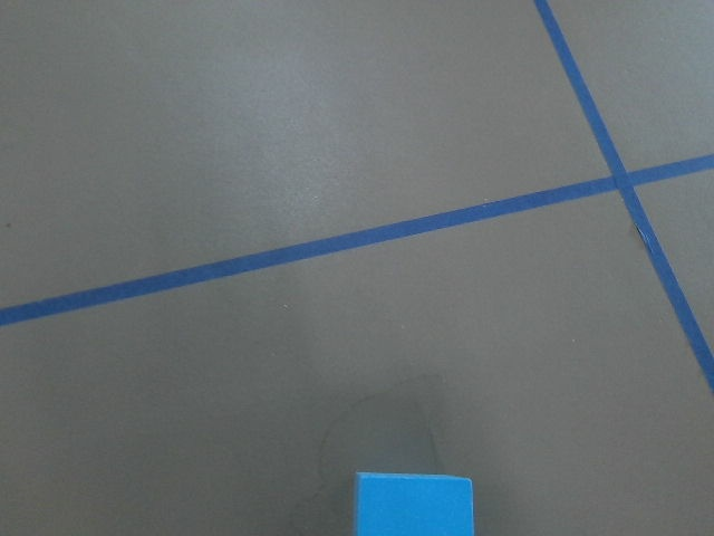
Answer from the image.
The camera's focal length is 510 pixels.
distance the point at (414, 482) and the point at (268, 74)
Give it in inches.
The distance of the point at (414, 482) from the point at (268, 74) is about 10.9 in.
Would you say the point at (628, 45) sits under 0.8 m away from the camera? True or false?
true
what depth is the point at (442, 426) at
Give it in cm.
From the lens, the point at (442, 426) is about 28.6 cm away.
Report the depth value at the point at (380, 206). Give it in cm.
The point at (380, 206) lies at roughly 32.9 cm from the camera.
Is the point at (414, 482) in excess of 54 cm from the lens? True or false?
false
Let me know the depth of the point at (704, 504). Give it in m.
The distance between the lens and the point at (704, 504) is 0.279 m.
